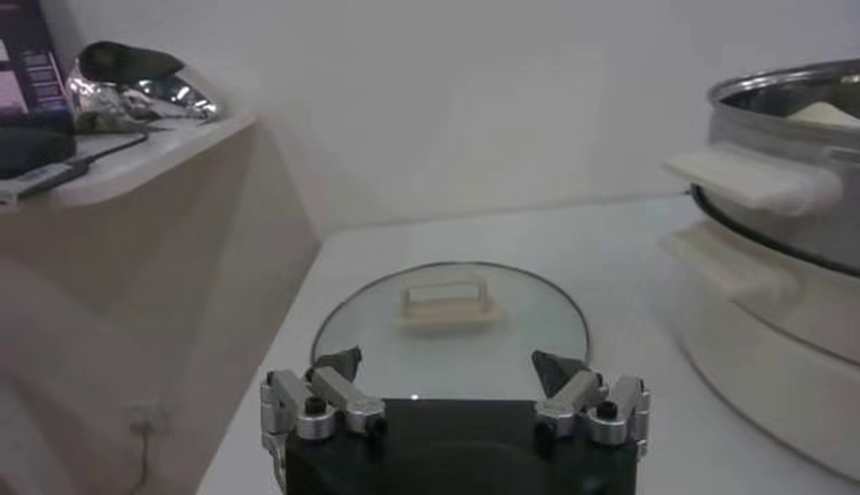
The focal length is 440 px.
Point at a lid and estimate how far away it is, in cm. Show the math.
Pixel: (446, 323)
Endpoints: (320, 330), (586, 330)
Span in pixels = 586 - 320 = 266 px
Actual span ~ 28.2 cm
Depth = focal length * actual span / span in pixels = 440 * 28.2 / 266 = 46.6 cm
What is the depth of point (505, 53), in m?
0.609
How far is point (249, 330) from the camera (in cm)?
83.1
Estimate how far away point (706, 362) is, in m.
0.360
